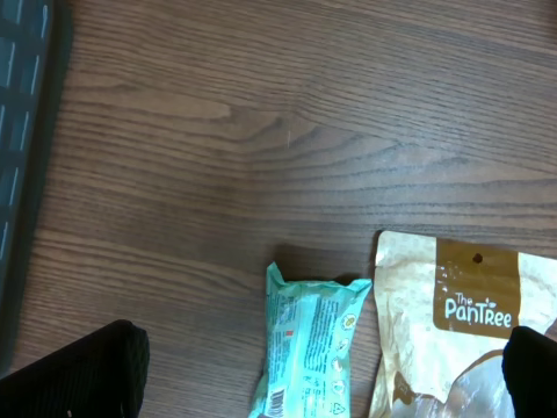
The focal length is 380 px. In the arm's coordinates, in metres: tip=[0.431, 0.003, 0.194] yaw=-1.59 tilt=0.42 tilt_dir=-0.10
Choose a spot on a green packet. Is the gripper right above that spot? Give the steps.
Green packet: at (312, 308)
Spot straight below the gripper: (312, 243)
Offset right in the image ≈ 0.000 m
Offset up in the image ≈ -0.042 m
Image right, in the arm's axes = (cos(yaw), sin(yaw)) = (cos(-1.59), sin(-1.59)) = (-0.019, -1.000)
Image up, in the arm's axes = (-sin(yaw), cos(yaw)) = (1.000, -0.019)
Move = offset right × image right + offset up × image up = 0.000 × (-0.019, -1.000) + (-0.042) × (1.000, -0.019) = (-0.042, 0.001) m
Target = tip + move = (0.431, 0.003) + (-0.042, 0.001) = (0.389, 0.004) m
Distance to move = √((-0.042)² + 0.001²) = 0.042 m
Lined up (within 0.02 m)? 0.042 ≥ 0.02, so no
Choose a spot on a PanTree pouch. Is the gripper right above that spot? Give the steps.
PanTree pouch: at (462, 290)
Spot straight below the gripper: (312, 243)
Offset right in the image ≈ 0.110 m
Offset up in the image ≈ -0.032 m
Image right, in the arm's axes = (cos(yaw), sin(yaw)) = (cos(-1.59), sin(-1.59)) = (-0.019, -1.000)
Image up, in the arm's axes = (-sin(yaw), cos(yaw)) = (1.000, -0.019)
Move = offset right × image right + offset up × image up = 0.110 × (-0.019, -1.000) + (-0.032) × (1.000, -0.019) = (-0.034, -0.109) m
Target = tip + move = (0.431, 0.003) + (-0.034, -0.109) = (0.397, -0.106) m
Distance to move = √((-0.034)² + (-0.109)²) = 0.114 m
Lined up (within 0.02 m)? 0.114 ≥ 0.02, so no
